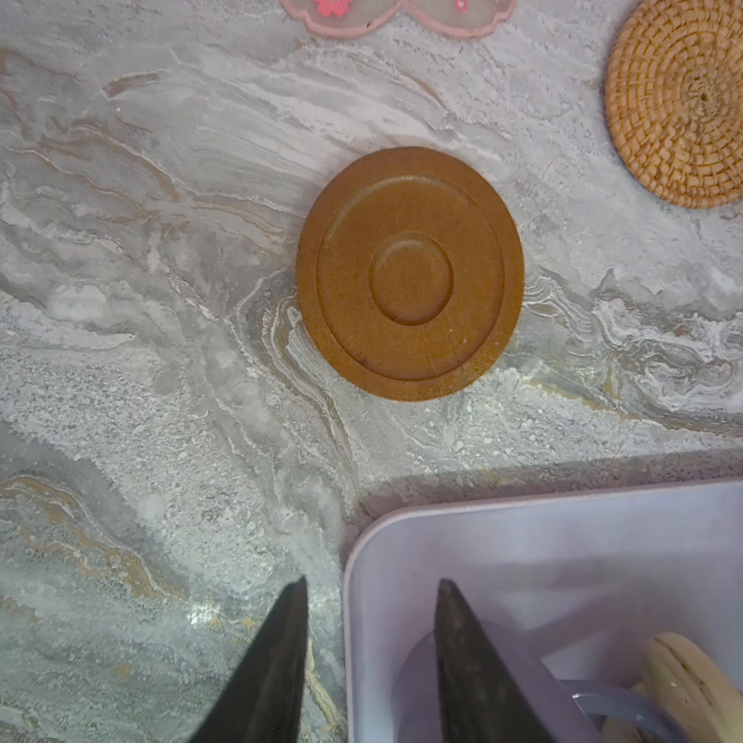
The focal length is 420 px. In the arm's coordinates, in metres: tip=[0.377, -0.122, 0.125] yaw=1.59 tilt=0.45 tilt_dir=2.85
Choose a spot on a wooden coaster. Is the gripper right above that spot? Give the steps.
Wooden coaster: at (411, 261)
Where the gripper would land: (339, 464)
Gap right in the picture: about 0.035 m
Gap up in the picture: about 0.091 m
Picture right, in the arm's axes = (cos(yaw), sin(yaw)) = (cos(1.59), sin(1.59)) = (-0.019, 1.000)
Picture up, in the arm's axes = (-sin(yaw), cos(yaw)) = (-1.000, -0.019)
Move = gap right * picture right + gap up * picture up = 0.035 * (-0.019, 1.000) + 0.091 * (-1.000, -0.019) = (-0.092, 0.033) m
Target = tip + move = (0.377, -0.122) + (-0.092, 0.033) = (0.285, -0.089) m
Length of the move = sqrt((-0.092)^2 + 0.033^2) = 0.098 m
Lined up (within 0.02 m)? 0.098 >= 0.02, so no
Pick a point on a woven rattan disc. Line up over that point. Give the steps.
Woven rattan disc: at (700, 91)
Where the gripper would land: (339, 464)
Gap right in the picture: about 0.186 m
Gap up in the picture: about 0.175 m
Picture right, in the arm's axes = (cos(yaw), sin(yaw)) = (cos(1.59), sin(1.59)) = (-0.019, 1.000)
Picture up, in the arm's axes = (-sin(yaw), cos(yaw)) = (-1.000, -0.019)
Move = gap right * picture right + gap up * picture up = 0.186 * (-0.019, 1.000) + 0.175 * (-1.000, -0.019) = (-0.179, 0.183) m
Target = tip + move = (0.377, -0.122) + (-0.179, 0.183) = (0.198, 0.061) m
Length of the move = sqrt((-0.179)^2 + 0.183^2) = 0.256 m
Lined up before moving (within 0.02 m)? 0.256 >= 0.02, so no
